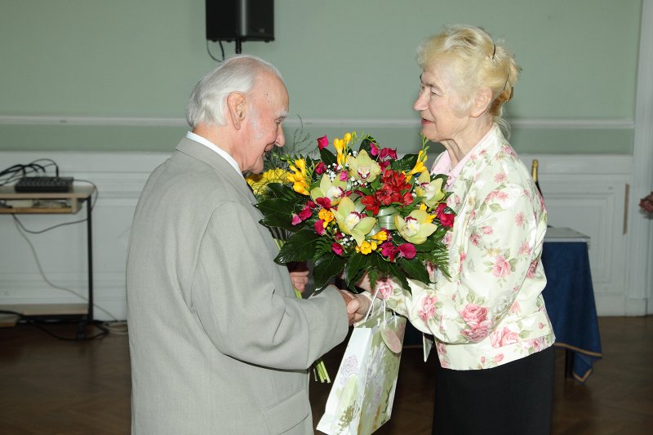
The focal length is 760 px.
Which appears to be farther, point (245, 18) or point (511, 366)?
point (245, 18)

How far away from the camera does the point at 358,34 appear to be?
5609mm

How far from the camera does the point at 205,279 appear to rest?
162 cm

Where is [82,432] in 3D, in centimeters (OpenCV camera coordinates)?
(-118, 104, 370)

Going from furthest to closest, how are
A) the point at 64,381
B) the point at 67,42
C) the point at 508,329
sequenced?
the point at 67,42 > the point at 64,381 > the point at 508,329

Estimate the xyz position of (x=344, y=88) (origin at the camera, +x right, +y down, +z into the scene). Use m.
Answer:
(0.13, -0.96, 5.66)

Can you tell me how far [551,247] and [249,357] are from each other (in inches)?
122

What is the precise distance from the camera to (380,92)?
224 inches

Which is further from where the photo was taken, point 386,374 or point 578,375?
point 578,375

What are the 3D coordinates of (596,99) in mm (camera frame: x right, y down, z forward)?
(2078, -905, 5875)

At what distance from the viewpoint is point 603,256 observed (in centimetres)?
596

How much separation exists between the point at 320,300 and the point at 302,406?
26 centimetres

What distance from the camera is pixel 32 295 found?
5.50m

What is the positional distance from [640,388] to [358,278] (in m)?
3.15

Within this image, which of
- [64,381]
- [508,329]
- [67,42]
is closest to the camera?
[508,329]

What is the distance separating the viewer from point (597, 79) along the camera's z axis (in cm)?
585

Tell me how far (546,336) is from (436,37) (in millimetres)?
859

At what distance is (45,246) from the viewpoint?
216 inches

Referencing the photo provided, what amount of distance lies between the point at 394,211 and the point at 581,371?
3063 millimetres

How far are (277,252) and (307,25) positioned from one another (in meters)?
4.01

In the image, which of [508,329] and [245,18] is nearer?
[508,329]

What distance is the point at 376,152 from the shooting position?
1.93 metres

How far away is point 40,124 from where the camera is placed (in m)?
5.43
